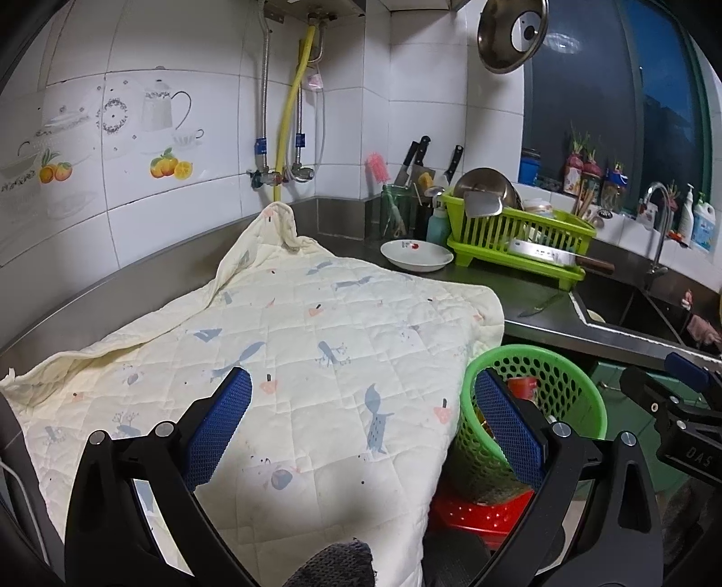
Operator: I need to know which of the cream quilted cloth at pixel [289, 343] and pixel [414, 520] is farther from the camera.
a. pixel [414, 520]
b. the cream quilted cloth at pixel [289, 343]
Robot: b
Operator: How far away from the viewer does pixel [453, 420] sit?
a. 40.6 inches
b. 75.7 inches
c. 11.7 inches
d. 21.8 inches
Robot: c
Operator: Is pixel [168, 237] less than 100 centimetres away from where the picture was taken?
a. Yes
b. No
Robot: a
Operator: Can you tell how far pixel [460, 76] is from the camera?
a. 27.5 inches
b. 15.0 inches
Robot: a
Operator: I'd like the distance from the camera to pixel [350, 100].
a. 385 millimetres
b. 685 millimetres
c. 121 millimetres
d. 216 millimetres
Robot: b
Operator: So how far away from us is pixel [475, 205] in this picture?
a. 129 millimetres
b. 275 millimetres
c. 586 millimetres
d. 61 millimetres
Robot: c
